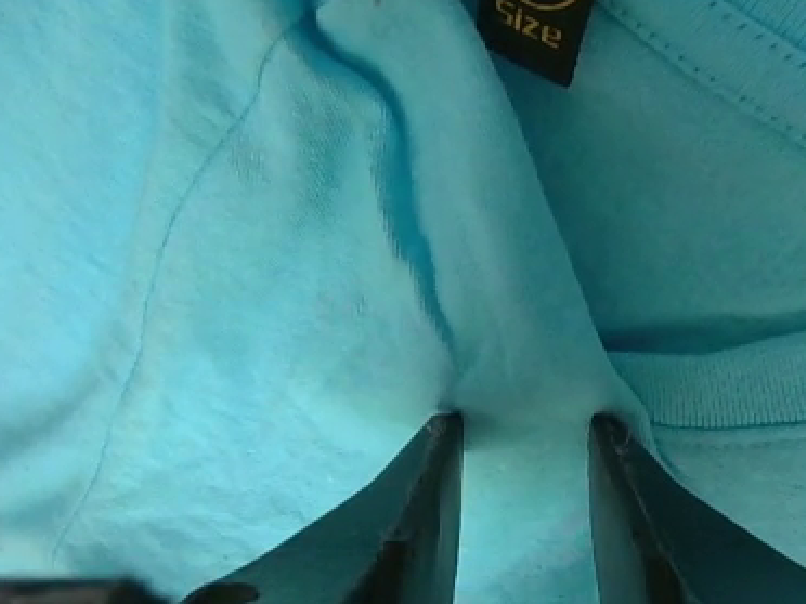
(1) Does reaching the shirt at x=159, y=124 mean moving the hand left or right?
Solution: Left.
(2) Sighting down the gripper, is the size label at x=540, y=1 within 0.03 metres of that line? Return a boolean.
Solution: False
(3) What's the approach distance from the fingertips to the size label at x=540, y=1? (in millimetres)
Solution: ~28 millimetres.
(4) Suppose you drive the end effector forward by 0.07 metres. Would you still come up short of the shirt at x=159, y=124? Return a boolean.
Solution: False
